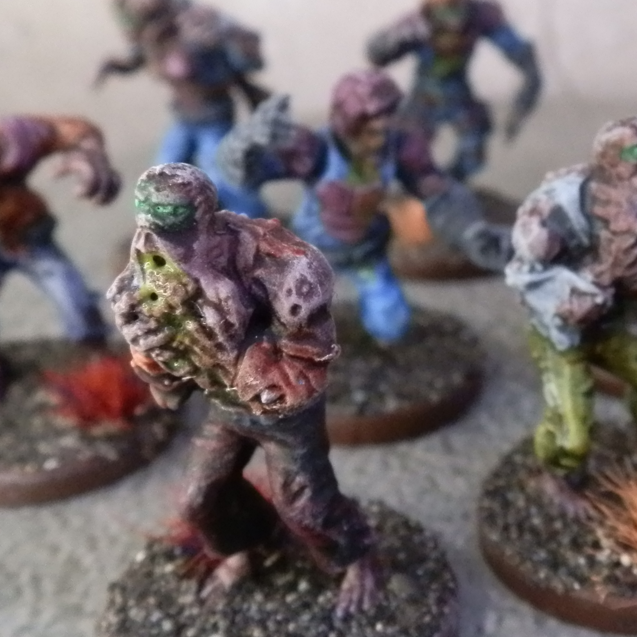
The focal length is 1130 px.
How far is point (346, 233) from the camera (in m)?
0.095
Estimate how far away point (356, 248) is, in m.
0.095
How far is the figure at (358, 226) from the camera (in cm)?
10.5
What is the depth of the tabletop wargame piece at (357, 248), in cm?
10.7
